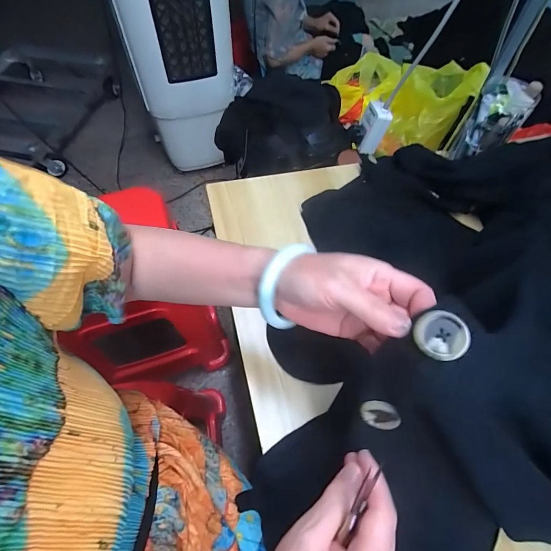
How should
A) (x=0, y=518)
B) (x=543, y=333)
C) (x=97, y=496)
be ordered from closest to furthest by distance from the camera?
1. (x=0, y=518)
2. (x=97, y=496)
3. (x=543, y=333)

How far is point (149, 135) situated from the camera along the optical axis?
1646 millimetres

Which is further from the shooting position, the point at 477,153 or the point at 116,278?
the point at 477,153

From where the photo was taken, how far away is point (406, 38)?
217.5cm

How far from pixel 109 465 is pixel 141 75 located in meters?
1.286

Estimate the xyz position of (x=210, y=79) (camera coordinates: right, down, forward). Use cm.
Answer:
(-23.7, -71.5, 113.0)

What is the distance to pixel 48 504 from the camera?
17.5 centimetres

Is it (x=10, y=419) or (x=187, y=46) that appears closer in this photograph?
(x=10, y=419)

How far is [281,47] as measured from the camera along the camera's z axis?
1.214m

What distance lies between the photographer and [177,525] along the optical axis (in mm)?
360

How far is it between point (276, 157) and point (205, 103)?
0.602 metres

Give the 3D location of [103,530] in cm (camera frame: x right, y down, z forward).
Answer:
(-10.9, 16.3, 19.8)

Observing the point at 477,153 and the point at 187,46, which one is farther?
the point at 187,46

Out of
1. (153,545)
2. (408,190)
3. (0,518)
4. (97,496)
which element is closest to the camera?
(0,518)

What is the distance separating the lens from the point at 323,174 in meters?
0.585

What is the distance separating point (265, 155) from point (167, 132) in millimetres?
712

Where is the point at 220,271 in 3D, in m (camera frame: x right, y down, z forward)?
(-0.048, -0.004, 0.270)

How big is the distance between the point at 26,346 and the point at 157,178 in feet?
5.067

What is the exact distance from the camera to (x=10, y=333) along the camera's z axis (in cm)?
17.4

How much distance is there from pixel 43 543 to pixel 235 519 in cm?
33.4

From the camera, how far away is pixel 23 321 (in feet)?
0.606

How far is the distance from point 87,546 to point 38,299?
0.151 metres

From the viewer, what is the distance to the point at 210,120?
1227 millimetres
